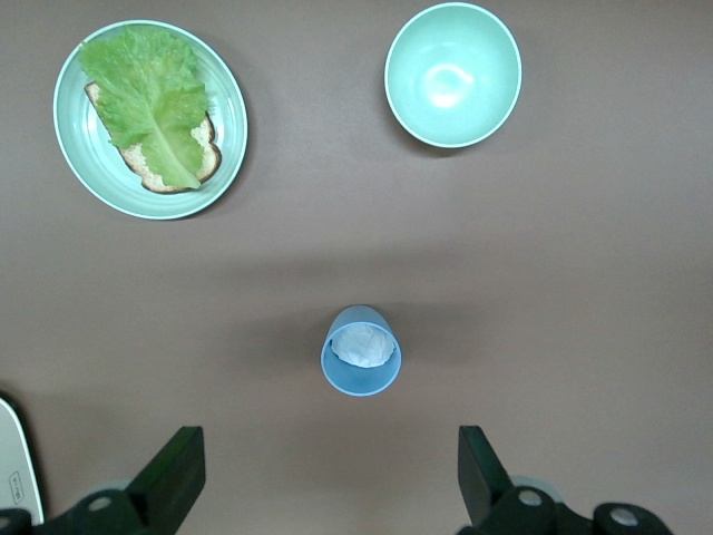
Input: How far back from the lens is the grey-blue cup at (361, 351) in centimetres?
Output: 48.3 centimetres.
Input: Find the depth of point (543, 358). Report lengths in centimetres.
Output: 54.4 centimetres.
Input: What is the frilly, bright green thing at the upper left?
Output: It is a leaf of lettuce.
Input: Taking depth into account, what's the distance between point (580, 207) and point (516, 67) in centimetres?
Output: 18.3 centimetres.
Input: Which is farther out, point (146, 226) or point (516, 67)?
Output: Point (146, 226).
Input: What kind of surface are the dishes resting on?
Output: A plain grey-brown tabletop
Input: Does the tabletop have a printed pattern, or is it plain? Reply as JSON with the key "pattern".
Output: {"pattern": "plain"}
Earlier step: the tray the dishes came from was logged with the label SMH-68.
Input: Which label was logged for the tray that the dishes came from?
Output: The tray was logged with the label SMH-68.
